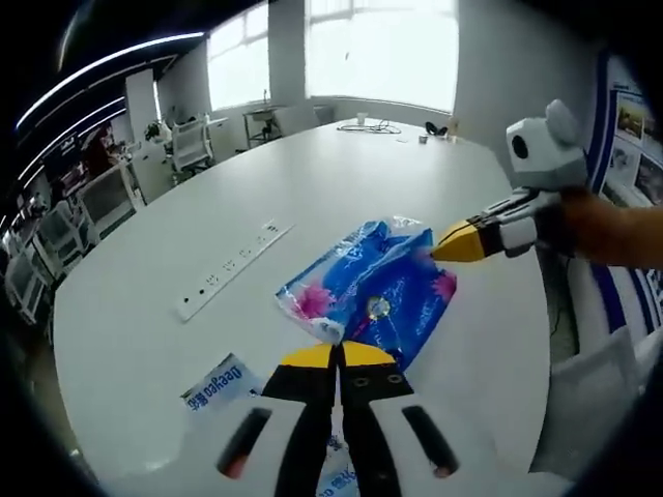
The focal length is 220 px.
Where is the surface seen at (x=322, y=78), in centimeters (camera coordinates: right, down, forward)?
(-17.8, -201.5, 204.2)

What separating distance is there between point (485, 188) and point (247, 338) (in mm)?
832

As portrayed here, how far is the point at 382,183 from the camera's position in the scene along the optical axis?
613mm

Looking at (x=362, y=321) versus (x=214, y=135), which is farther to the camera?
(x=214, y=135)

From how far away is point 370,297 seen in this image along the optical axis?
0.463 ft

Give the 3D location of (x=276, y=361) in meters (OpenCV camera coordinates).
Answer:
(-0.078, 0.146, 0.241)

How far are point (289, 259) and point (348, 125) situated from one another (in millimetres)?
1289

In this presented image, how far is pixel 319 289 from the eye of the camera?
14.5cm

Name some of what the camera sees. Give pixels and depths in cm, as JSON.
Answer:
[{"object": "power strip", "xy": [232, 265], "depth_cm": 36.5}, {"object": "blue pack", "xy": [371, 290], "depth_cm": 14.3}, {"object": "small labelled packet", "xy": [222, 381], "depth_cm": 19.5}]

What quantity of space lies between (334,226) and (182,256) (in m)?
0.336

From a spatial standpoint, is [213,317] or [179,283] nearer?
[213,317]

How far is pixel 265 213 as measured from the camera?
49.1 centimetres

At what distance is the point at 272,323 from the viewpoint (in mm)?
284

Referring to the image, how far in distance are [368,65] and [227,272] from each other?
246.5 cm

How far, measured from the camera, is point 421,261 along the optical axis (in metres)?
0.170

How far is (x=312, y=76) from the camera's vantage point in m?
2.064

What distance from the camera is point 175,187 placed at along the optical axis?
66.2cm

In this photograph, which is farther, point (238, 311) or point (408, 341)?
point (238, 311)
